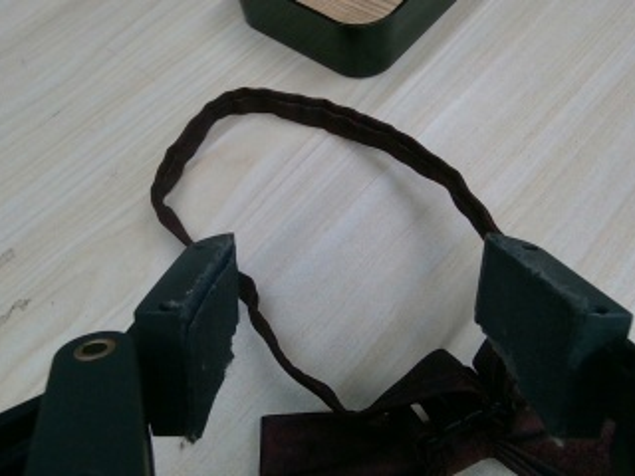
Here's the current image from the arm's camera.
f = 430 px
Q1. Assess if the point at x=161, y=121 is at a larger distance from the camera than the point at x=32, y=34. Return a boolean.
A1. false

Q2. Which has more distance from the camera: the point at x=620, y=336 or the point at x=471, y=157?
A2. point at x=471, y=157

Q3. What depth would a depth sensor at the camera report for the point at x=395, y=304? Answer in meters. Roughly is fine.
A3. 0.16

